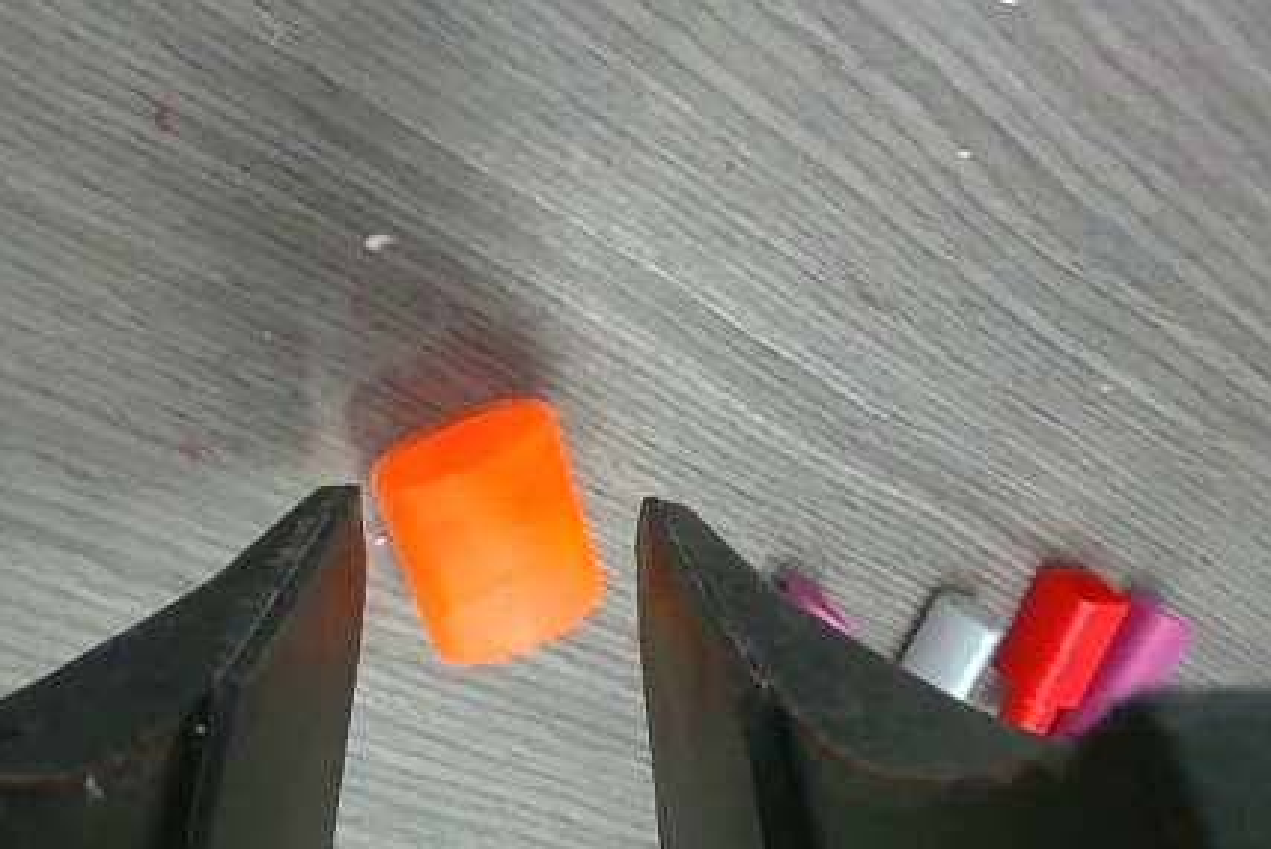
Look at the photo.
<question>the orange cap at x=483, y=510, width</question>
<answer>2.6 centimetres</answer>
